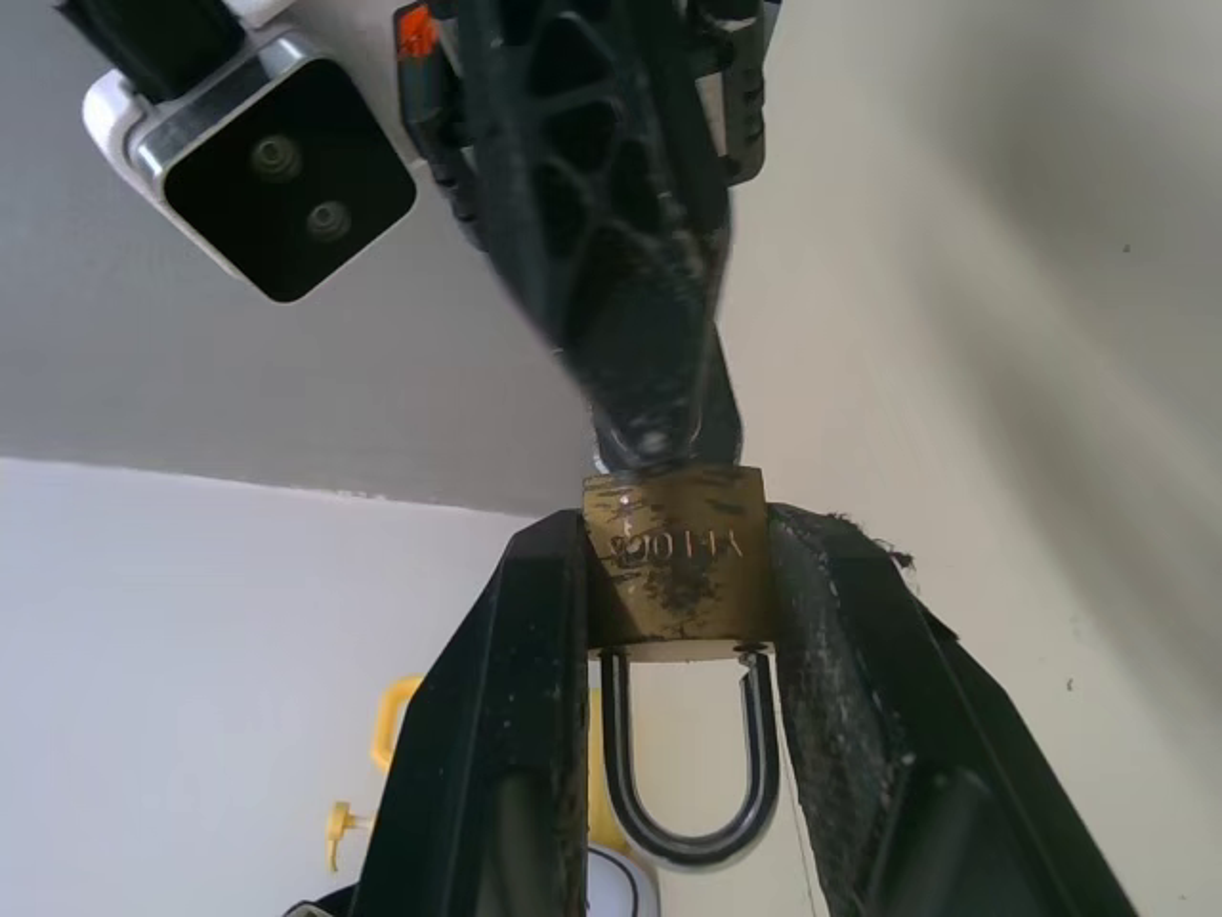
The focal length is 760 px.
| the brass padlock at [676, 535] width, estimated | 2.0 cm |
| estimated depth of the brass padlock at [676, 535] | 9.1 cm |
